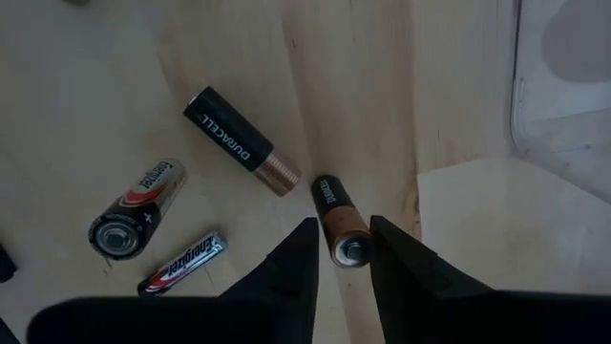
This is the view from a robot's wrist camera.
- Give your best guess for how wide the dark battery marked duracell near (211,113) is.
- The width of the dark battery marked duracell near (211,113) is 1.3 cm.
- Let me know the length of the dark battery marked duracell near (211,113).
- Tip to tip, the dark battery marked duracell near (211,113) measures about 4.8 cm.
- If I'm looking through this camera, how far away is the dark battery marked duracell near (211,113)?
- The dark battery marked duracell near (211,113) has a depth from the camera of 10.8 cm.
